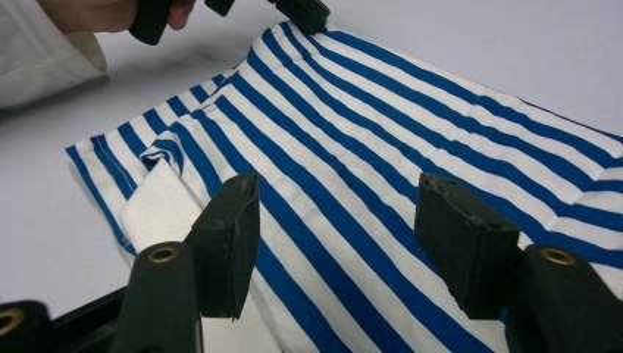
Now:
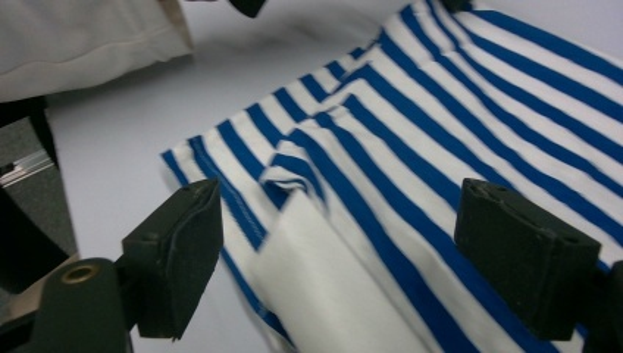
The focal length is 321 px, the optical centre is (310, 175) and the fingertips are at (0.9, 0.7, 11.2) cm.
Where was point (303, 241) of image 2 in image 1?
[157, 189]
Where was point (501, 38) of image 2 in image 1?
[342, 50]
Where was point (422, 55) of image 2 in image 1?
[276, 63]
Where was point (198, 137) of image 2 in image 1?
[101, 136]
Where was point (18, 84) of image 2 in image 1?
out of view
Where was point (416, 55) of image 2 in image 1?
[271, 63]
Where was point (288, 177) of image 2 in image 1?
[156, 151]
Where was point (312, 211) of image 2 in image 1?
[169, 170]
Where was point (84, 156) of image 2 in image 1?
[4, 160]
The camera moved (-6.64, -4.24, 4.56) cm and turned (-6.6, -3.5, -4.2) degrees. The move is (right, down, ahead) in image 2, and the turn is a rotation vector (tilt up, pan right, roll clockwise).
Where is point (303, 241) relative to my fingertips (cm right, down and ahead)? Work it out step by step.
In image 1: (157, 189)
Lens distortion: small
With the camera's turn undone = (157, 189) rotated by (6.6, 3.5, 4.2) degrees = (181, 142)
Parallax in x = 181 - 303 = -122 px
Pixels from centre = 181 - 310 = -129 px
Depth = (focal length × move right - pixels from centre × move ahead) / parallax = (321 × (-6.64) - (-129) × 4.56) / (-122) = (-2131.44 - (-588.24)) / (-122) = -1543.2 / (-122) = 12.6 cm
Right of the camera = (x - centre x) × depth / focal length = (303 - 310) × 12.6 / 321 = -0.3 cm
Down from the camera = (y - centre y) × depth / focal length = (241 - 175) × 12.6 / 321 = 2.6 cm
From the fingertips = (right, down, depth) - fingertips = (-0.3, 2.6, 12.6) - (0.9, 0.7, 11.2) = (-1.2, 1.9, 1.4) cm
Would the fingertips close on that exact spot? no
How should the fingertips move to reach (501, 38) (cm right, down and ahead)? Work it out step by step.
In image 1: (342, 50)
Lens distortion: small
With the camera's turn undone = (342, 50) rotated by (6.6, 3.5, 4.2) degrees = (375, 7)
Parallax in x = 375 - 501 = -126 px
Pixels from centre = 375 - 310 = 65 px
Depth = (focal length × move right - pixels from centre × move ahead) / parallax = (321 × (-6.64) - 65 × 4.56) / (-126) = (-2131.44 - 296.4) / (-126) = -2427.84 / (-126) = 19.3 cm
Right of the camera = (x - centre x) × depth / focal length = (501 - 310) × 19.3 / 321 = 11.5 cm
Down from the camera = (y - centre y) × depth / focal length = (38 - 175) × 19.3 / 321 = -8.2 cm
From the fingertips = (right, down, depth) - fingertips = (11.5, -8.2, 19.3) - (0.9, 0.7, 11.2) = (10.6, -8.9, 8.1) cm
Would the fingertips close on that exact spot? no
